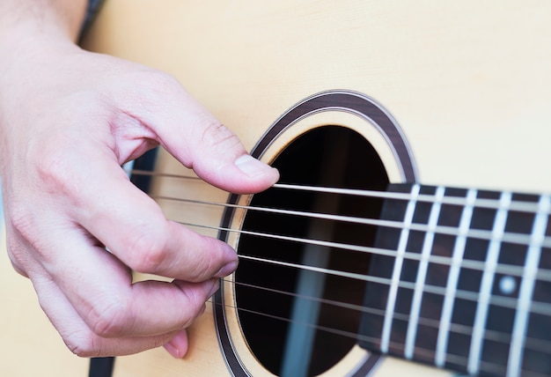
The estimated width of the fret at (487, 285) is 0.3 centimetres.
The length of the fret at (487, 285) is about 5.6 centimetres.
